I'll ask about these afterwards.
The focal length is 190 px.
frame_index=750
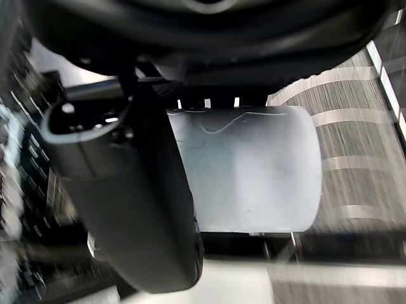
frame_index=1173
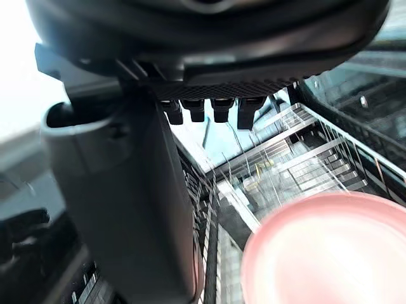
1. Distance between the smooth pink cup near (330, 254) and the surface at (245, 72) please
256 mm
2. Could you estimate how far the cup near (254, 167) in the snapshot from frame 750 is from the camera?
80 mm
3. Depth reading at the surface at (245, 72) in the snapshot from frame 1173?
59 mm
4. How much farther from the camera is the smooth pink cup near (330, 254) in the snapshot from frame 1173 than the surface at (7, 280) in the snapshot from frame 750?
84 mm
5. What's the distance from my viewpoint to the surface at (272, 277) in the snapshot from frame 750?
135 mm
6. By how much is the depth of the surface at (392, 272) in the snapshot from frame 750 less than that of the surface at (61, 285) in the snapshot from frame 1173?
79 mm
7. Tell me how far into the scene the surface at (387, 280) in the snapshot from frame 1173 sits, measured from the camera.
186 mm
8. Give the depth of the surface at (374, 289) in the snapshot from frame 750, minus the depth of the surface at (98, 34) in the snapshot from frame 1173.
67 mm
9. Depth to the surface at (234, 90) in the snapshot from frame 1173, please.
79 mm
